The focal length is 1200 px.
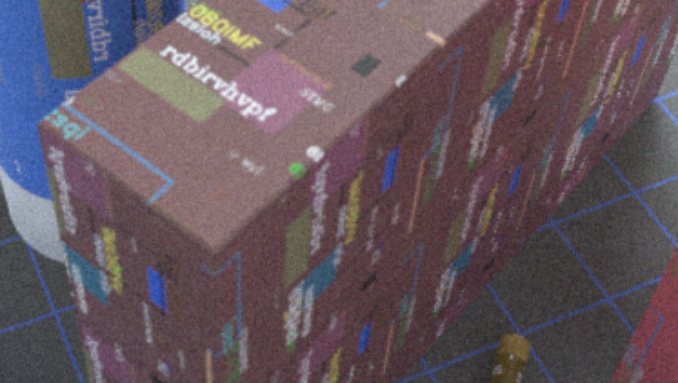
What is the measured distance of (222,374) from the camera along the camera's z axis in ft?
0.95

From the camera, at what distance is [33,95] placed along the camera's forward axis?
38.6cm

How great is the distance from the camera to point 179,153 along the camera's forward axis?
0.26 m

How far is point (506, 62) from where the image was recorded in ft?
1.10

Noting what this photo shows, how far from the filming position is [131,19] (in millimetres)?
370

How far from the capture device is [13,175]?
431mm

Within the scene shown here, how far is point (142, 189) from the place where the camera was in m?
0.26
